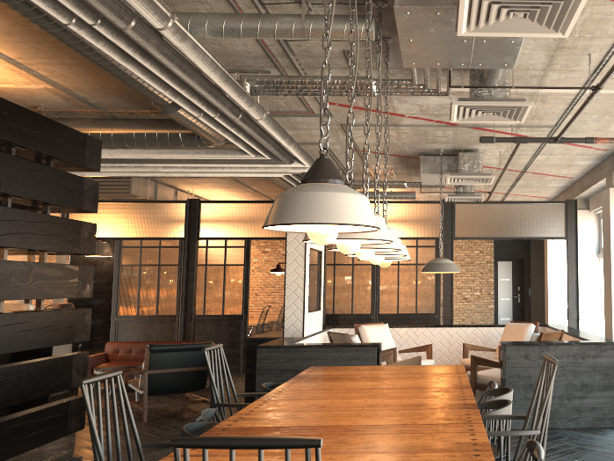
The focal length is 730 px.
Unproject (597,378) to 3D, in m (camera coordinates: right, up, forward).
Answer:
(2.83, -1.47, 6.80)

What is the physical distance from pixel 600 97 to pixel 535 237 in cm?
507

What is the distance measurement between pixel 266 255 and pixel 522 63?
11.6 metres

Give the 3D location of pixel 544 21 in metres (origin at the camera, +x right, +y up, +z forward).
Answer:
(1.18, 1.06, 3.50)

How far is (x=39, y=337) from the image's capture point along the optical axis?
6.47 m

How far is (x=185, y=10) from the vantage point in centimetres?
482

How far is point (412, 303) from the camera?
12365mm

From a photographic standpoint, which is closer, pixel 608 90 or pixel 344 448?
pixel 344 448

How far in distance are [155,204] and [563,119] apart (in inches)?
276

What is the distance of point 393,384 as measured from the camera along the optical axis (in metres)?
4.46

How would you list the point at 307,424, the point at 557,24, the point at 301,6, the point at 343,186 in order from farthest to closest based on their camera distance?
the point at 301,6, the point at 557,24, the point at 307,424, the point at 343,186

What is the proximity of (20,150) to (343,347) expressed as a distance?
322 centimetres

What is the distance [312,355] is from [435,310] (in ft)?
17.6

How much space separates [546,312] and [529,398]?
8.13 metres

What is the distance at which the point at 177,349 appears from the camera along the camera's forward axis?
333 inches

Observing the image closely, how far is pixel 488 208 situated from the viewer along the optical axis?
36.8 feet

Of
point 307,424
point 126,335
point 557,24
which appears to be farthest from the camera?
point 126,335

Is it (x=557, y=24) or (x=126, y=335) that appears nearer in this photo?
(x=557, y=24)

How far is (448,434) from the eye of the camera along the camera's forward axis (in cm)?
292

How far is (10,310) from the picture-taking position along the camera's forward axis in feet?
22.8

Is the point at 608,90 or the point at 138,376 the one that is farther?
the point at 138,376

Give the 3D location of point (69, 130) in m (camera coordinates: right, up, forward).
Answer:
(-1.95, 0.86, 6.86)

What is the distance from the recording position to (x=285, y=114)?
7.52 metres
